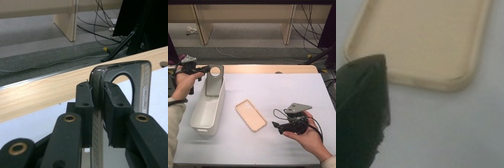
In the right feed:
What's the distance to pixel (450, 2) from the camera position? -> 0.227 m.
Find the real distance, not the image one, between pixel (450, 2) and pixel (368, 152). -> Straight line: 0.160 m.
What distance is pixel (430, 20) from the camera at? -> Roughly 0.222 m.
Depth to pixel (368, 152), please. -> Around 0.089 m.
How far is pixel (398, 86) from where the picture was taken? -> I'd estimate 0.203 m.
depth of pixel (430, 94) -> Roughly 0.198 m from the viewpoint.
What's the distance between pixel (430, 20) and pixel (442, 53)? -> The distance is about 0.028 m.
